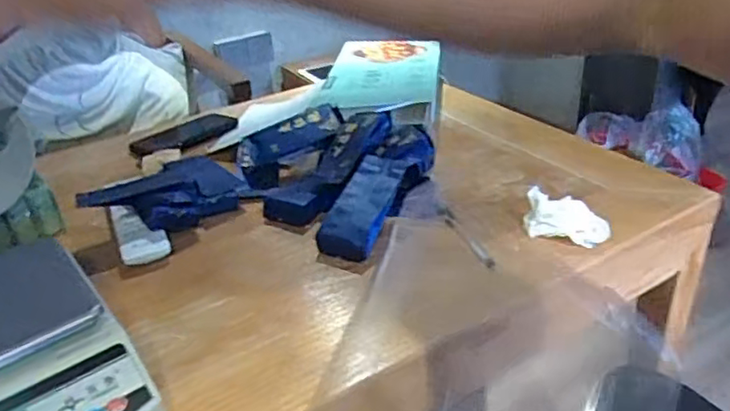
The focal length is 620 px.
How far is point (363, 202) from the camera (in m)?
0.680
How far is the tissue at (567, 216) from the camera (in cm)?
67.7
